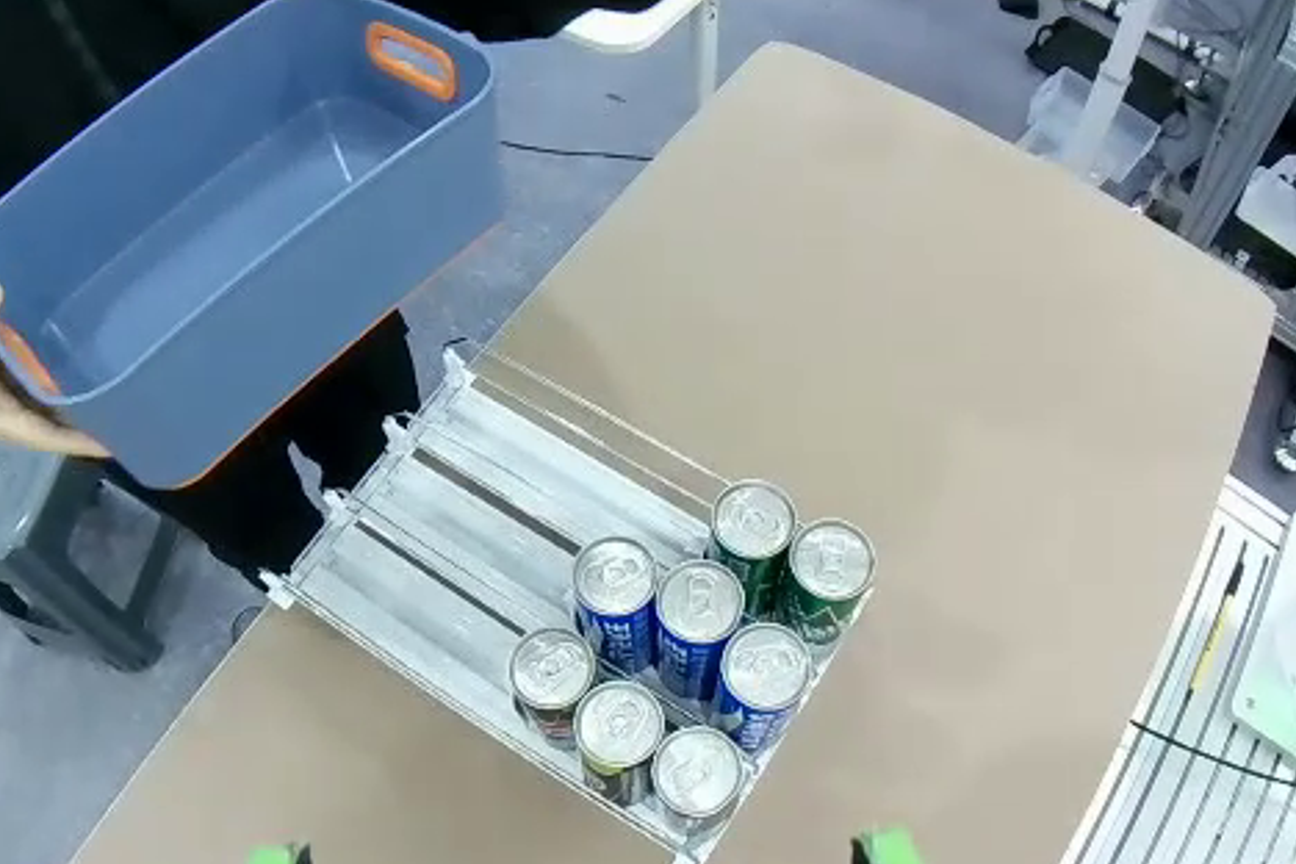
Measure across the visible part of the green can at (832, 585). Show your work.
Real span ~ 4.8 cm
Edges: (788, 561), (859, 600)
Span in the image = sqrt((859 - 788)**2 + (600 - 561)**2) = 81 px
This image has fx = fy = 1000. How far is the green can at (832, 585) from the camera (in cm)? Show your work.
Distance = focal length * real span / span in the image = 1000 * 4.8 / 81 = 59.3 cm
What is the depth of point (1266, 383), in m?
1.723
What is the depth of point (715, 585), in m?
0.576
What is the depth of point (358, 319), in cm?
53.7
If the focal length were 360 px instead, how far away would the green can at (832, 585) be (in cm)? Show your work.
Distance = focal length * real span / span in the image = 360 * 4.8 / 81 = 21.3 cm
